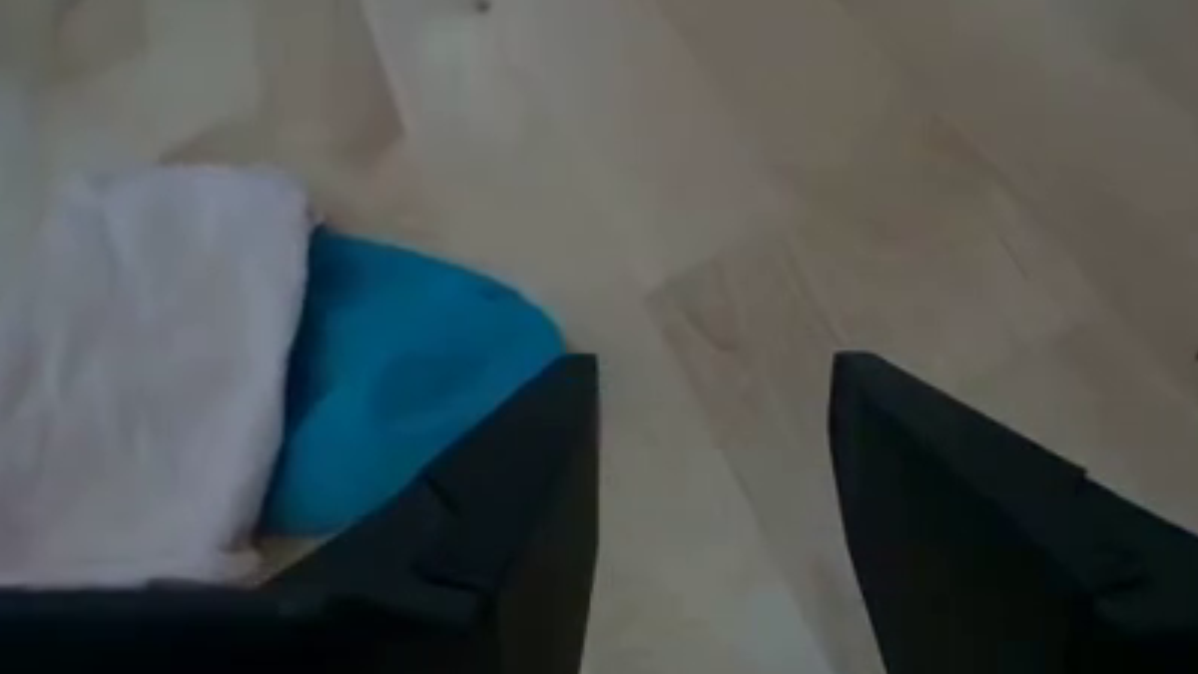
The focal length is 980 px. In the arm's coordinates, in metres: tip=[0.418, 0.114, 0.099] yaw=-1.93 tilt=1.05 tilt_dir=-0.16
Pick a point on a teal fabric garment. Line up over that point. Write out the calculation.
Teal fabric garment: at (423, 339)
Spot straight below the gripper: (859, 644)
Error right in the picture ≈ -0.092 m
Error up in the picture ≈ 0.074 m
Picture right, in the arm's axes = (cos(yaw), sin(yaw)) = (cos(-1.93), sin(-1.93)) = (-0.352, -0.936)
Picture up, in the arm's axes = (-sin(yaw), cos(yaw)) = (0.936, -0.352)
Move = error right × picture right + error up × picture up = -0.092 × (-0.352, -0.936) + 0.074 × (0.936, -0.352) = (0.102, 0.060) m
New position = tip + move = (0.418, 0.114) + (0.102, 0.060) = (0.520, 0.174) m
Distance to move = √(0.102² + 0.060²) = 0.118 m
Lined up before moving (within 0.02 m)? 0.118 ≥ 0.02, so no
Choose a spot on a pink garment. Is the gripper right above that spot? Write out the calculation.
Pink garment: at (85, 480)
Spot straight below the gripper: (859, 644)
Error right in the picture ≈ -0.177 m
Error up in the picture ≈ 0.045 m
Picture right, in the arm's axes = (cos(yaw), sin(yaw)) = (cos(-1.93), sin(-1.93)) = (-0.352, -0.936)
Picture up, in the arm's axes = (-sin(yaw), cos(yaw)) = (0.936, -0.352)
Move = error right × picture right + error up × picture up = -0.177 × (-0.352, -0.936) + 0.045 × (0.936, -0.352) = (0.104, 0.150) m
New position = tip + move = (0.418, 0.114) + (0.104, 0.150) = (0.522, 0.264) m
Distance to move = √(0.104² + 0.150²) = 0.183 m
Lined up (within 0.02 m)? 0.183 ≥ 0.02, so no
